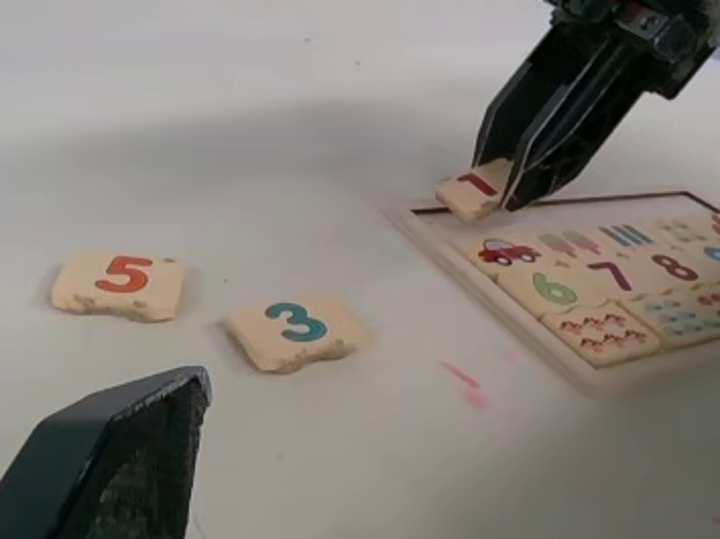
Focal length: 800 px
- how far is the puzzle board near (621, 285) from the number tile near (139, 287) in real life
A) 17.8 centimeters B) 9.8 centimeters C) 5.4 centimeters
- A) 17.8 centimeters
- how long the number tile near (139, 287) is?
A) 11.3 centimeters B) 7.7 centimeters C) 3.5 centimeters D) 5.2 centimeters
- C) 3.5 centimeters
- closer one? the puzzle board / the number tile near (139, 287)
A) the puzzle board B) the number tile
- B) the number tile
